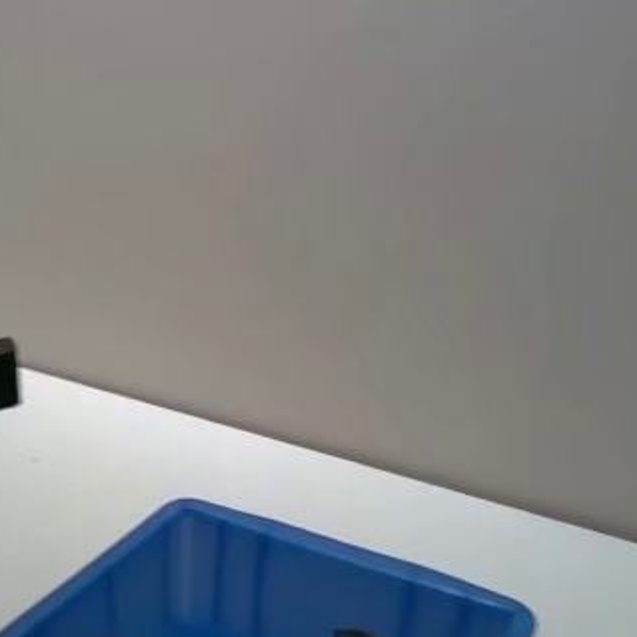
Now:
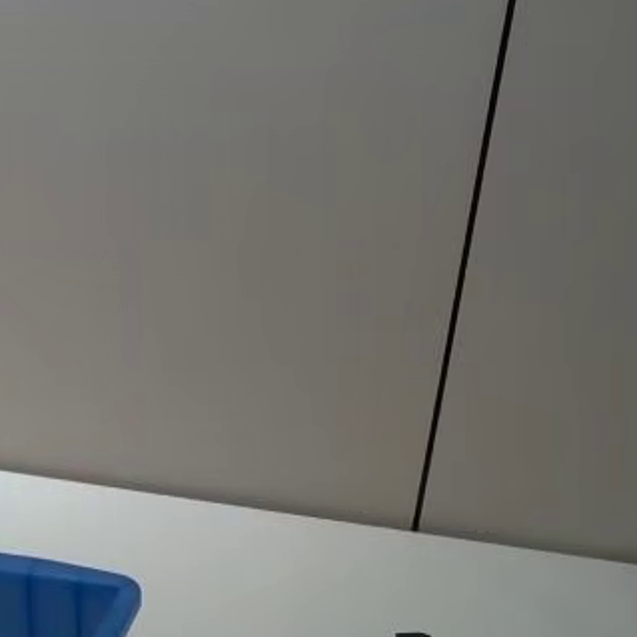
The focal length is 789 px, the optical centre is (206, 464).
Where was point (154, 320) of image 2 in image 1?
[539, 322]
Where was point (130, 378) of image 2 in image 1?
[499, 380]
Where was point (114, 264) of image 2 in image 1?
[503, 259]
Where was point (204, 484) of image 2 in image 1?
[564, 502]
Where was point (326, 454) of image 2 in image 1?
out of view
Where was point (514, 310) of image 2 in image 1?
out of view
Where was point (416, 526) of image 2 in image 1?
out of view
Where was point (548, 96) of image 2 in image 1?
out of view
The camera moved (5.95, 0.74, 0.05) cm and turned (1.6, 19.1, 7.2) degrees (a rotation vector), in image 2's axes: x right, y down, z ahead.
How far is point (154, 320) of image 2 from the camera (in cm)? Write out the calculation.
In image 1: (539, 322)
Lens distortion: small
Without the rotation = (539, 322) rotated by (-1.6, -19.1, -7.2) degrees = (241, 333)
Disparity in x = 241 - 154 = 87 px
Pixels from centre = 241 - 206 = 35 px
Depth = (focal length * move right - pixels from centre * move ahead) / disparity = (789 * 5.95 - 35 * 0.05) / 87 = (4694.55 - 1.75) / 87 = 4692.8 / 87 = 53.9 cm
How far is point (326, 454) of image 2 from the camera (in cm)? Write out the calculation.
In image 1: out of view, so can't triangulate
Estimated depth ≈ 54.5 cm
